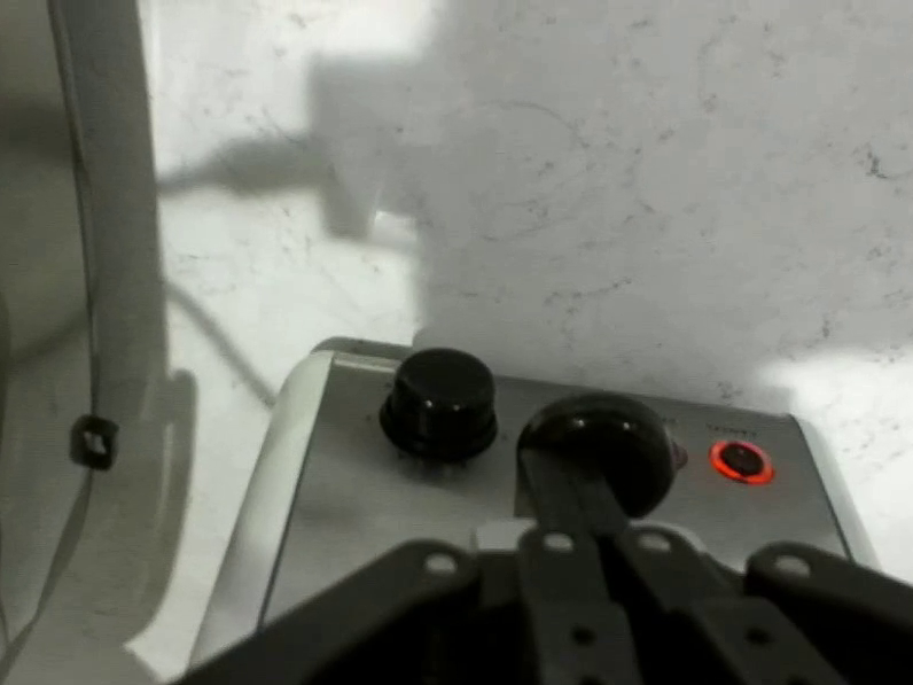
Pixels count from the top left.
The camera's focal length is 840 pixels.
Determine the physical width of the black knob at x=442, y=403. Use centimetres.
About 2.8 centimetres
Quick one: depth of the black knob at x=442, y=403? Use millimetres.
About 200 millimetres
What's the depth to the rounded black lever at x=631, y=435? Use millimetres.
About 166 millimetres
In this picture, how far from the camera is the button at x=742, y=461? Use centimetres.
About 21.5 centimetres
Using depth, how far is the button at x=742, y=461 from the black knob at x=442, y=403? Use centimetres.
About 8.0 centimetres
